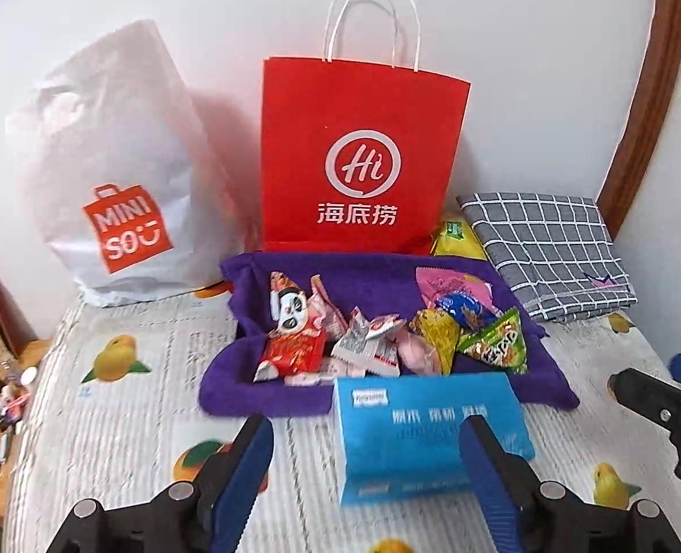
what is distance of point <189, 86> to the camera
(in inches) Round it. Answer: Close to 15 in.
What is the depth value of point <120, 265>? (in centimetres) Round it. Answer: Somewhere near 35 cm.
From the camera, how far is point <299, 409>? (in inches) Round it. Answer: I'd say 11 in.
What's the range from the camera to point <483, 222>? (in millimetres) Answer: Around 496 mm.
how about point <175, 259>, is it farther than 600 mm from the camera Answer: Nope
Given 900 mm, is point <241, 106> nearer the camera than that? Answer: Yep
